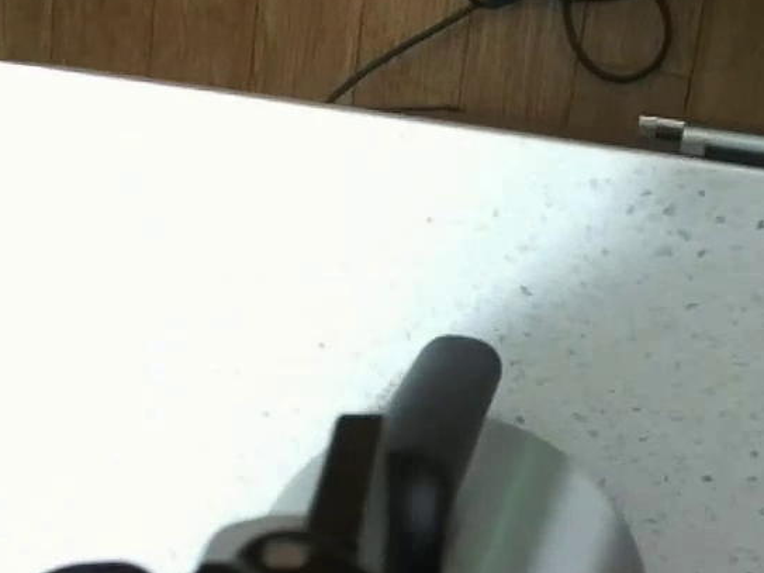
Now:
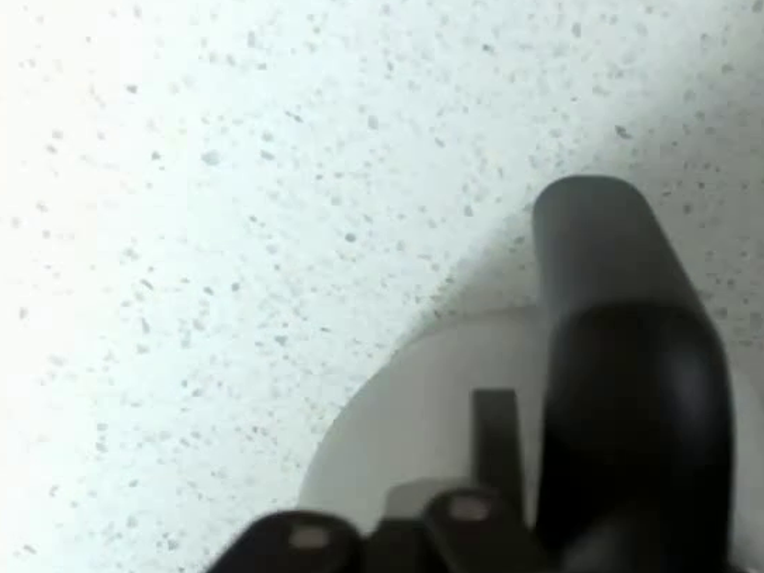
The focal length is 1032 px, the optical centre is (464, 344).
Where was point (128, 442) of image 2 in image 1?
[149, 475]
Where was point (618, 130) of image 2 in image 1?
[522, 288]
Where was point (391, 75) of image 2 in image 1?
[360, 232]
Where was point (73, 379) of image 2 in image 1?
[115, 424]
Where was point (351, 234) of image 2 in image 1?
[323, 344]
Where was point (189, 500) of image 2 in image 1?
[188, 523]
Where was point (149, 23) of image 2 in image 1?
[193, 178]
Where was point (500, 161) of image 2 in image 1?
[434, 301]
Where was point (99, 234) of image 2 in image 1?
[143, 322]
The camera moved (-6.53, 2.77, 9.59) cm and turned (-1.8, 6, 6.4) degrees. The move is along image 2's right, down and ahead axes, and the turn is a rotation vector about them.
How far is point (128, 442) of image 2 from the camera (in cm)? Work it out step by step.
Same point in image 1: (149, 475)
Lens distortion: small
Without the rotation = (149, 475) rotated by (1.8, -6, -6.4) degrees = (44, 488)
Disparity in x = 44 - 128 = -84 px
Pixels from centre = 44 - 464 = -420 px
Depth = (focal length * move right - pixels from centre * move ahead) / disparity = (1032 * (-6.53) - (-420) * 9.59) / (-84) = (-6738.96 - (-4027.8)) / (-84) = -2711.16 / (-84) = 32.3 cm
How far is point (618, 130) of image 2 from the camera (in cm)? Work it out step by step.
Same point in image 1: (522, 288)
Lens distortion: small
Without the rotation = (522, 288) rotated by (1.8, -6, -6.4) degrees = (406, 255)
Disparity in x = 406 - 618 = -212 px
Pixels from centre = 406 - 464 = -58 px
Depth = (focal length * move right - pixels from centre * move ahead) / disparity = (1032 * (-6.53) - (-58) * 9.59) / (-212) = (-6738.96 - (-556.22)) / (-212) = -6182.74 / (-212) = 29.2 cm
